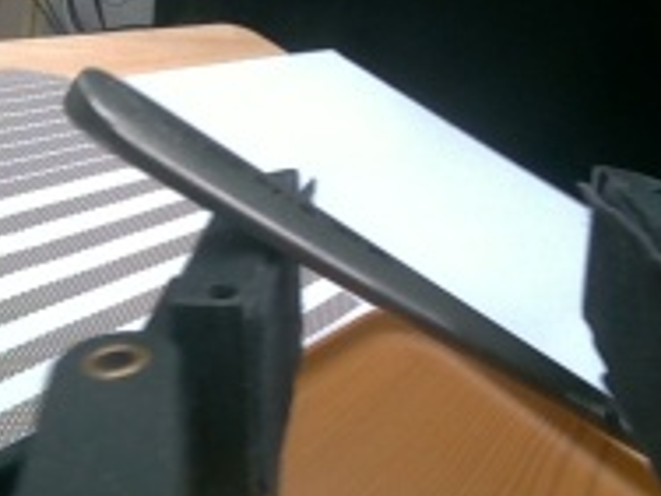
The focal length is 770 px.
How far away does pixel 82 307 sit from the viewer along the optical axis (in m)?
0.298

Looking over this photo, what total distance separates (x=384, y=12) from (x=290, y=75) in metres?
0.954

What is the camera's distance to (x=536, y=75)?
1.195m

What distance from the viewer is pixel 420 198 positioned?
0.449m

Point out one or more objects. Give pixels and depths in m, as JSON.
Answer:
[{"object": "utensil", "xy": [325, 240], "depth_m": 0.083}]

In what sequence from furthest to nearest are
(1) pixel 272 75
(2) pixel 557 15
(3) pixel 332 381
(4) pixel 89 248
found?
(2) pixel 557 15
(1) pixel 272 75
(4) pixel 89 248
(3) pixel 332 381

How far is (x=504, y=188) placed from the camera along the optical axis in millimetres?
494

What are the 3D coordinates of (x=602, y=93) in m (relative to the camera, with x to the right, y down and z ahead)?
(0.410, -0.232, 1.111)

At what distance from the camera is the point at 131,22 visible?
1.876m

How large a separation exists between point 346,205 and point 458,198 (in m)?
0.084

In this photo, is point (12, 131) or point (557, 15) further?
point (557, 15)

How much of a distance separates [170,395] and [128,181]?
0.324m

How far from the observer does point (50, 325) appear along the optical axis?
28.6 centimetres

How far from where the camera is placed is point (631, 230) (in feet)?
0.307

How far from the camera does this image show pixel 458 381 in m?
0.322

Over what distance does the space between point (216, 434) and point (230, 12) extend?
1.493 m

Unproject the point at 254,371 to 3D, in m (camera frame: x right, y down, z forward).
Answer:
(-0.007, 0.012, 0.076)

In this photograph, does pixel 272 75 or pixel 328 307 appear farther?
pixel 272 75
